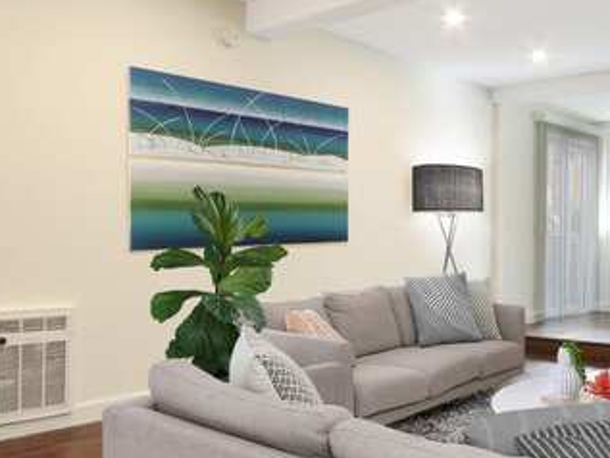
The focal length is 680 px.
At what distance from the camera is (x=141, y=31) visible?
4.42 metres

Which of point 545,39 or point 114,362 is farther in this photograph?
point 545,39

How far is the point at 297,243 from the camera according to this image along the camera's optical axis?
513cm

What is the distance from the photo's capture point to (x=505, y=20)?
191 inches

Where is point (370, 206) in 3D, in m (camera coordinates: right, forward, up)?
(0.56, 5.72, 0.19)

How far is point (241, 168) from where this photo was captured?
4.81 m

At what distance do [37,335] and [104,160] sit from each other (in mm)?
1059

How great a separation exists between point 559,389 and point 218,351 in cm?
149

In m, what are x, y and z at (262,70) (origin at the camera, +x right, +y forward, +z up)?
(-0.28, 5.01, 1.14)

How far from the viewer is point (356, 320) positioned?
13.2 feet

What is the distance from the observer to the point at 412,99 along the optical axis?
6.14m

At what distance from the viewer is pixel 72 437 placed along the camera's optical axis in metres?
3.86

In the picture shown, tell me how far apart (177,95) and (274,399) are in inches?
122

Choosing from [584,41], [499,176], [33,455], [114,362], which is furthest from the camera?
[499,176]

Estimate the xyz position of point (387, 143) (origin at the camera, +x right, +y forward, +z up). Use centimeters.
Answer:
(73, 589, 75)

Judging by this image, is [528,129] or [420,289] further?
[528,129]

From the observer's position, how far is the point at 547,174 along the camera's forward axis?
7.39 metres

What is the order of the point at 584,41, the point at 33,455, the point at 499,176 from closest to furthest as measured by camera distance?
the point at 33,455
the point at 584,41
the point at 499,176

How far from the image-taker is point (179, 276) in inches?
180

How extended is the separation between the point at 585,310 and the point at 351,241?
13.5ft

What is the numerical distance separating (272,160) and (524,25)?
2140 millimetres

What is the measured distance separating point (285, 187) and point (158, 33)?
1.33 metres

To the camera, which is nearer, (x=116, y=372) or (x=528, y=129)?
(x=116, y=372)
